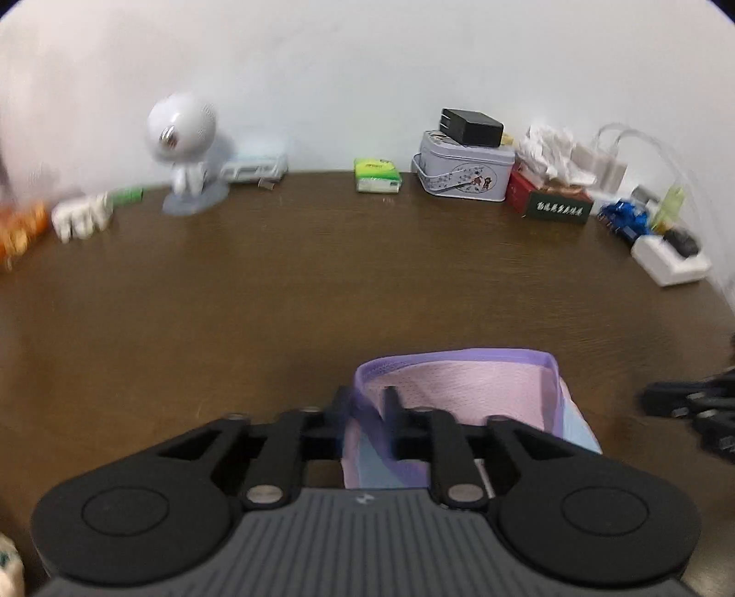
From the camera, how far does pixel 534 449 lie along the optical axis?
7.7 cm

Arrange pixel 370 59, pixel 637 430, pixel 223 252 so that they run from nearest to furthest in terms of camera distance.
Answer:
pixel 637 430, pixel 223 252, pixel 370 59

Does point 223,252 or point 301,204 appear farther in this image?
point 301,204

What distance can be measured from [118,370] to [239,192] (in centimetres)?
25.1

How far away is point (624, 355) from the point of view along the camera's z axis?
8.19 inches

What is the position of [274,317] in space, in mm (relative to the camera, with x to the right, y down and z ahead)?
(-62, 5, 226)

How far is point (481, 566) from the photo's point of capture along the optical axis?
4.0 centimetres

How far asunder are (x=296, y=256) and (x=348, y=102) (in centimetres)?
23.1

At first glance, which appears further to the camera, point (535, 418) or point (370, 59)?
point (370, 59)

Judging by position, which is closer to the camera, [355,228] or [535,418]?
[535,418]

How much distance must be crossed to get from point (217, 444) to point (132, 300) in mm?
224

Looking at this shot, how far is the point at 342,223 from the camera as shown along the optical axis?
31.3cm

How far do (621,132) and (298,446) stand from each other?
1.924 feet

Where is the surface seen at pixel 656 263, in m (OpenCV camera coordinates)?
(0.346, -0.055, 0.296)

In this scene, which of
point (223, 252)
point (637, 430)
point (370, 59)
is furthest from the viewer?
point (370, 59)

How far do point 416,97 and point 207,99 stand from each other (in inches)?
10.39

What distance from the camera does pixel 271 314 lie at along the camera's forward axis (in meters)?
0.228

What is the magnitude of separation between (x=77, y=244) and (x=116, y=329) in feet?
0.659

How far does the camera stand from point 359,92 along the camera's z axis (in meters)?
0.356

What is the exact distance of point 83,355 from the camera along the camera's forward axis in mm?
191

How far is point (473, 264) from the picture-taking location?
0.276 meters

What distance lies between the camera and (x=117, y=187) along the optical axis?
390 millimetres

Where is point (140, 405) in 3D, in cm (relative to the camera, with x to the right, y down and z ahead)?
(-13.9, 5.9, 17.1)
